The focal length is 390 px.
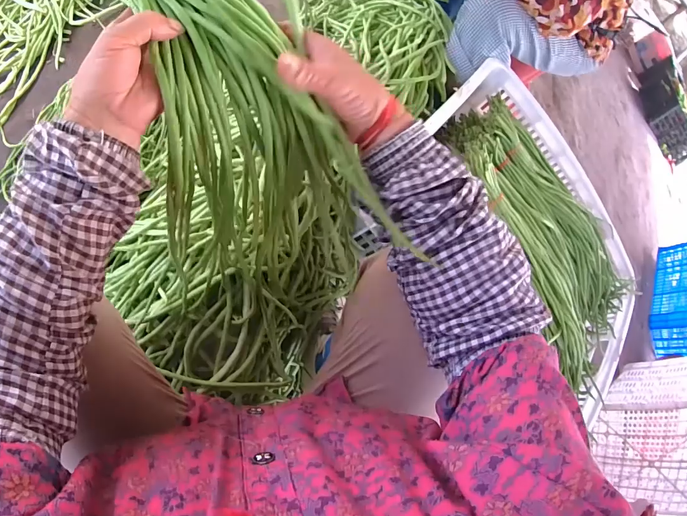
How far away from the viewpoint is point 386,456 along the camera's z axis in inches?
9.57

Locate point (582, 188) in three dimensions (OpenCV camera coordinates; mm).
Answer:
(528, -121, 715)

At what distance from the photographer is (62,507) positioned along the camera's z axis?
0.397ft

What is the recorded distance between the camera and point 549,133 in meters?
0.693

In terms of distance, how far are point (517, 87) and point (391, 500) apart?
726 mm

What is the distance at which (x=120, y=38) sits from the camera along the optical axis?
0.599 ft

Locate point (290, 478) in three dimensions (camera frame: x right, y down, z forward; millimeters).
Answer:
(-22, 135, 211)

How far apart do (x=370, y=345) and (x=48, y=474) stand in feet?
1.038

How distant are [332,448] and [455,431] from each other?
91 mm

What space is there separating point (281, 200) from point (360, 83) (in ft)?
0.406

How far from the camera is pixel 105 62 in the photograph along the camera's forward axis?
0.183 meters

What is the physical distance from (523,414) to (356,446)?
116mm

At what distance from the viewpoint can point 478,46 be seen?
0.634 metres

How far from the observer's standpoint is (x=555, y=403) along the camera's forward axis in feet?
0.739

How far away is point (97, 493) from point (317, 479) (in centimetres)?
13.6

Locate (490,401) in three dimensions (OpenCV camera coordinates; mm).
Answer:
(107, 98, 244)

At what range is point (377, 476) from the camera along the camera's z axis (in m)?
0.220

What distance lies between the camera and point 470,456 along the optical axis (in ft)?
0.657
